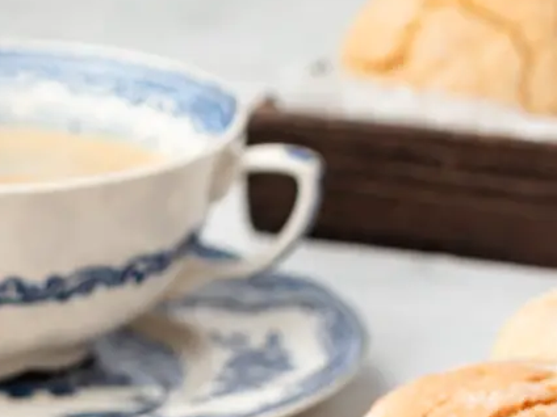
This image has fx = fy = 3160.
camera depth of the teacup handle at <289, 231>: 73.8 centimeters
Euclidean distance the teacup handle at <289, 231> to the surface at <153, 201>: 5.7 centimeters
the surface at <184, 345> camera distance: 72.7 centimeters
